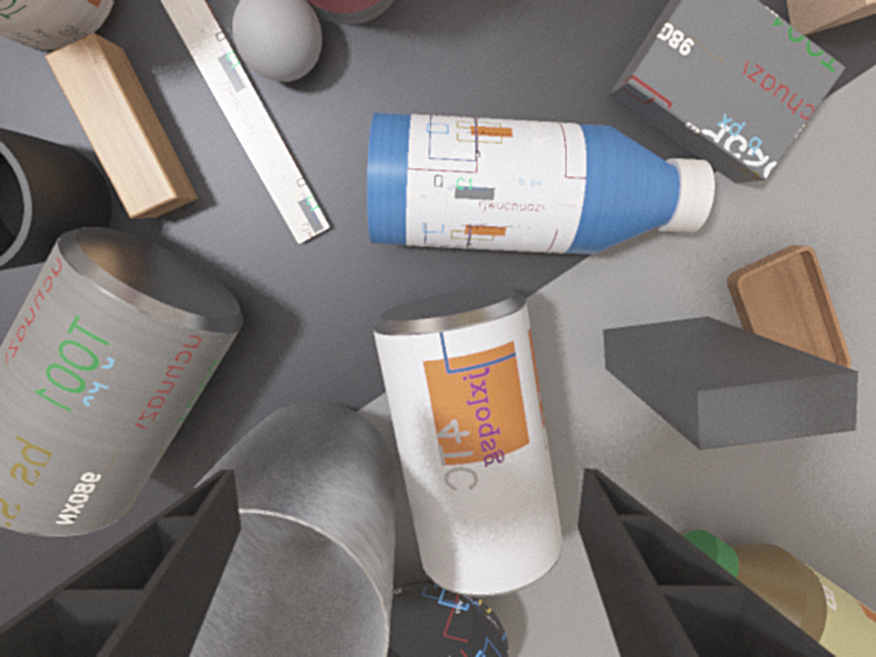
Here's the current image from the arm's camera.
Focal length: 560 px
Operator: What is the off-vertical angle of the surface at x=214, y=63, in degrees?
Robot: 90°
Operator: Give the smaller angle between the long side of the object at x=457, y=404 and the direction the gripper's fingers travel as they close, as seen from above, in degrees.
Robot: 79°
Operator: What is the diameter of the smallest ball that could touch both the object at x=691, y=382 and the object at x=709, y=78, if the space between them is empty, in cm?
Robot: 6.4cm
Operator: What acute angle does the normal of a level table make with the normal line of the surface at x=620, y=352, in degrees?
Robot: 90°
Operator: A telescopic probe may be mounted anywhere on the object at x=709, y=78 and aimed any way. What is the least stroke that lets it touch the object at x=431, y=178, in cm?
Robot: 0.9cm
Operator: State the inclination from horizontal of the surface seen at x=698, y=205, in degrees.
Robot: 17°
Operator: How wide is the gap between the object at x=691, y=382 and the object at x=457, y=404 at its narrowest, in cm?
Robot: 3.9cm
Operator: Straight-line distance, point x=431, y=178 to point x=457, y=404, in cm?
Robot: 8.6cm
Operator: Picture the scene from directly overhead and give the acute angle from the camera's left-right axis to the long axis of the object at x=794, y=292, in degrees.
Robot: 64°
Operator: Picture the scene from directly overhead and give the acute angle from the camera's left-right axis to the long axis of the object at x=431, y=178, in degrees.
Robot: 3°
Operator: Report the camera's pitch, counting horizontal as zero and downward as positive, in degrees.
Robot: 78°
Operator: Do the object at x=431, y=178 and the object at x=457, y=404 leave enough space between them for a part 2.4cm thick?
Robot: Nope
